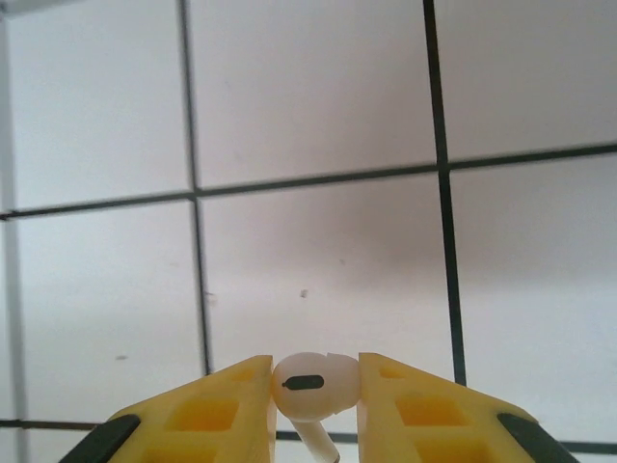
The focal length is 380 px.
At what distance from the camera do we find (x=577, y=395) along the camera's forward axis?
0.128m

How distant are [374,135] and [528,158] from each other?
54 millimetres

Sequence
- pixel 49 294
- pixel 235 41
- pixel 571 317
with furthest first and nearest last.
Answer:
pixel 49 294, pixel 235 41, pixel 571 317

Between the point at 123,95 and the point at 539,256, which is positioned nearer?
the point at 539,256

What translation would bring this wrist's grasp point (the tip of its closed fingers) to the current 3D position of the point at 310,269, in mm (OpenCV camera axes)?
(-1, -21, 56)

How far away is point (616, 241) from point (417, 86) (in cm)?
8.6

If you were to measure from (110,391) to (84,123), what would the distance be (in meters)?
0.122

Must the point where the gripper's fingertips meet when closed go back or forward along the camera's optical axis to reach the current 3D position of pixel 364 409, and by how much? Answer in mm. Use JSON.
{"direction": "back", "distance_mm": 19}

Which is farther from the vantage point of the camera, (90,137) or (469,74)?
(90,137)

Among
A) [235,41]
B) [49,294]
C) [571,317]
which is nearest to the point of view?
[571,317]

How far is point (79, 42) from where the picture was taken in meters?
0.173

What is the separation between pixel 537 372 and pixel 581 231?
0.051 metres

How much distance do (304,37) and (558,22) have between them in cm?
9.0

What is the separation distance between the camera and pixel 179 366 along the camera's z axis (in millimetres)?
162

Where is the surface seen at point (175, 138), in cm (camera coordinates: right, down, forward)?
(-5.7, -4.2, 16.2)

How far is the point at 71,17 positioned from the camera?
17.4 cm

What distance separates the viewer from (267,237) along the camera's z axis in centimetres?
15.3

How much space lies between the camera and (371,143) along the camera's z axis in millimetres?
144

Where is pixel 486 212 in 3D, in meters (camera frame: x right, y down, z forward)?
(0.063, -0.008, 0.135)

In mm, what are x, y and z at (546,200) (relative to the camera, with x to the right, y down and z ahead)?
(82, -12, 130)

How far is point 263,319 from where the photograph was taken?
0.153 m

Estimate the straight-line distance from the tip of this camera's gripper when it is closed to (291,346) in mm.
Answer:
59

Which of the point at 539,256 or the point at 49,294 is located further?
the point at 49,294

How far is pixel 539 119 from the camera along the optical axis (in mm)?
131

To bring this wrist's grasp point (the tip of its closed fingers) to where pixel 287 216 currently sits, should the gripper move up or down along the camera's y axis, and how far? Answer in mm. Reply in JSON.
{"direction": "up", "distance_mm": 42}

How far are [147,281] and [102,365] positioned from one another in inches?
1.77

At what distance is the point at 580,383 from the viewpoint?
128mm
